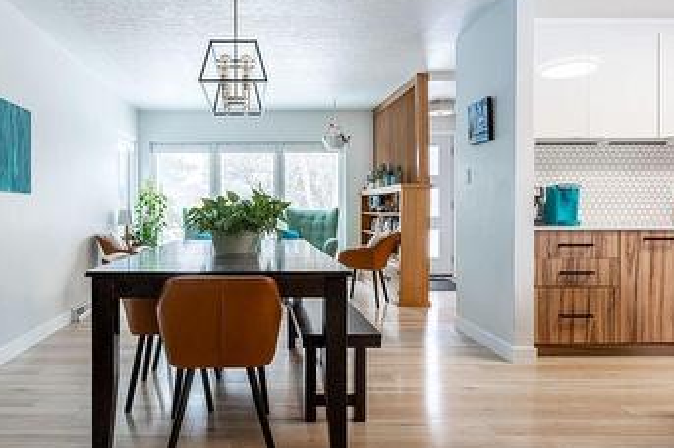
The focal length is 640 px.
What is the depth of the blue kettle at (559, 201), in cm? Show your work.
Endpoints: (562, 182), (561, 226)
Real span: about 29.9 cm
Apparent span = sqrt((562 - 561)^2 + (226 - 182)^2) = 44 px
Depth = focal length * real span / apparent span = 640 * 29.9 / 44 = 434.9 cm
